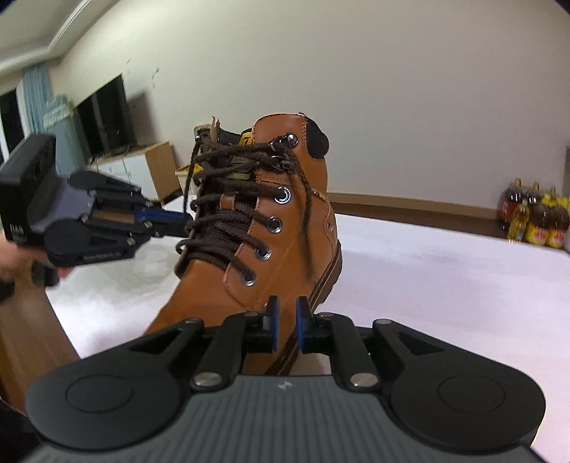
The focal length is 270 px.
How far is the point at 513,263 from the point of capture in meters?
0.250

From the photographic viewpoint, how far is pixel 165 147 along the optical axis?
2.091 metres

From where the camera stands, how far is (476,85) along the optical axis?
1011 mm

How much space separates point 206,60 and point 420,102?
152.1 cm

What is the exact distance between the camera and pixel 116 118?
1.912 metres

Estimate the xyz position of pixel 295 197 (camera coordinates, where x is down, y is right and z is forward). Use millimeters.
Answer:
(-28, 4, 163)

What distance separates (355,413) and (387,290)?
9.23 inches

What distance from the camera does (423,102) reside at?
4.045 ft

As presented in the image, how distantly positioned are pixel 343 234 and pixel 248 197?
21.5cm

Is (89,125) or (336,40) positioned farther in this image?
(89,125)

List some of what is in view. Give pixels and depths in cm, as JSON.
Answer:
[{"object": "dark screen", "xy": [107, 118], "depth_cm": 194.8}, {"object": "boot", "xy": [285, 249], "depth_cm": 14.9}]

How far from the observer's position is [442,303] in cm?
23.4

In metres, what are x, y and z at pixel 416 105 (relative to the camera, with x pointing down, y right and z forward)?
(-0.806, 0.754, 1.260)

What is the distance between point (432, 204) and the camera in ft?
5.120

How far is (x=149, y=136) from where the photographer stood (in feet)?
7.170

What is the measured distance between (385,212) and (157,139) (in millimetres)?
2113

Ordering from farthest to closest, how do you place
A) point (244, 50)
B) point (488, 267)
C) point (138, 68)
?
1. point (138, 68)
2. point (244, 50)
3. point (488, 267)

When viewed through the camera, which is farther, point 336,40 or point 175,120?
point 175,120
